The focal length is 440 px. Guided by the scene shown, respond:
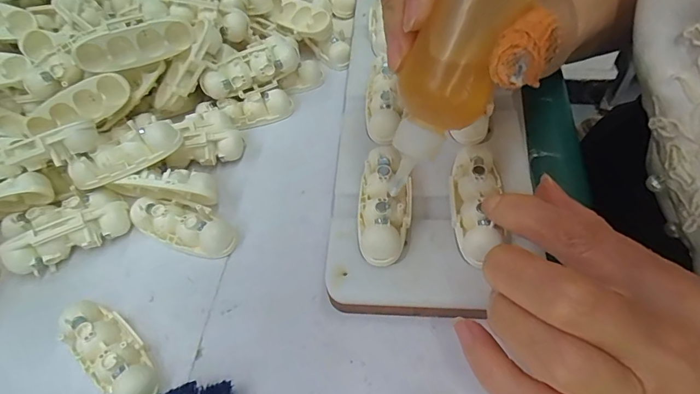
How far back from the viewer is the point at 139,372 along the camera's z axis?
0.19 m

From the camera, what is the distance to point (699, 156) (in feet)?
0.71

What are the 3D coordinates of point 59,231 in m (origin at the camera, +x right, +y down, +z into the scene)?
(-0.148, 0.017, 0.222)

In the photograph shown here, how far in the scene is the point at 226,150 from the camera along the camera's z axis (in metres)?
0.26

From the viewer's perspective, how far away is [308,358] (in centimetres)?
19.8

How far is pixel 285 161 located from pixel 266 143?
2.1cm

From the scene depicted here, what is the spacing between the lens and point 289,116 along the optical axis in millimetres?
290

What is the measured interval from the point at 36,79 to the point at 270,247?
0.553 feet

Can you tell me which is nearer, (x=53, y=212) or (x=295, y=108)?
(x=53, y=212)

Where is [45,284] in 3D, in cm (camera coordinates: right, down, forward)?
(-16.1, 4.6, 23.1)

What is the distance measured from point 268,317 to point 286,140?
11.6 cm

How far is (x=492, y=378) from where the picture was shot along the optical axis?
147 mm

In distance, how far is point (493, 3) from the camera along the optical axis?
0.501ft

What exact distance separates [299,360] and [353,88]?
6.29 inches

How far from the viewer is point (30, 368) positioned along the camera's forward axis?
0.679 ft

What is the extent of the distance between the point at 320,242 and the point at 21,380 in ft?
0.50

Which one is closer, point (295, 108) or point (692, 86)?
point (692, 86)

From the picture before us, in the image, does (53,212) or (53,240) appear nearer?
(53,240)

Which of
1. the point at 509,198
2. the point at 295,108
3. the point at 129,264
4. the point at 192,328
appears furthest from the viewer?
the point at 295,108

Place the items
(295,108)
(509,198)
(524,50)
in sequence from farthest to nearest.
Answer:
(295,108) > (509,198) > (524,50)

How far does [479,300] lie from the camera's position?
0.19 metres

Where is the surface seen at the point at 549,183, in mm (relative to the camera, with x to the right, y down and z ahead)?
(90, -6, 197)
